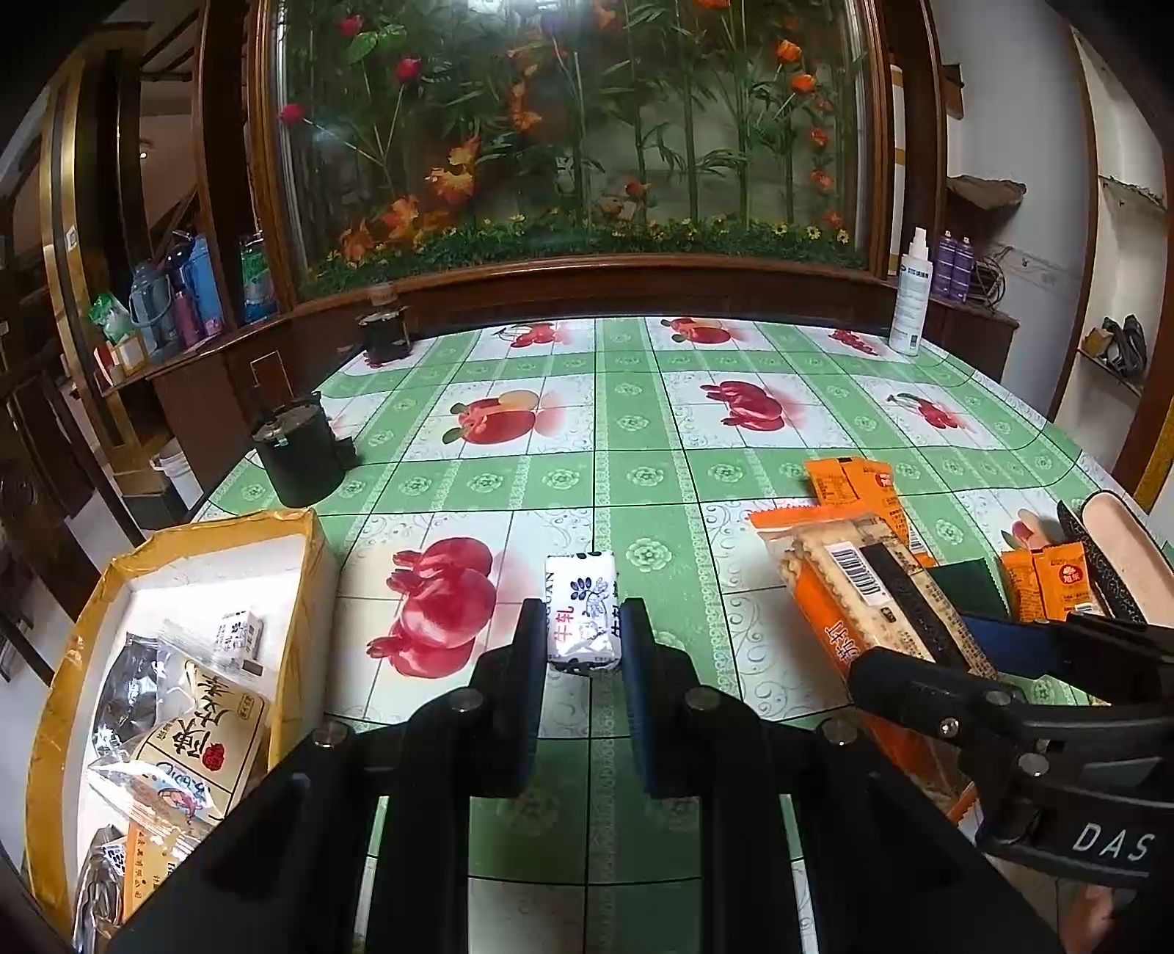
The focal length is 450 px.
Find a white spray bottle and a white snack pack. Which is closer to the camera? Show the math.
White spray bottle: at (915, 279), depth ≈ 40.9 cm
White snack pack: at (580, 584), depth ≈ 12.2 cm
Depths: 12.2 < 40.9
Answer: white snack pack
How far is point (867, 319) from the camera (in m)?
1.119
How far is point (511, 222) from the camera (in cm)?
107.2
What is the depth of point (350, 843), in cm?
4.8
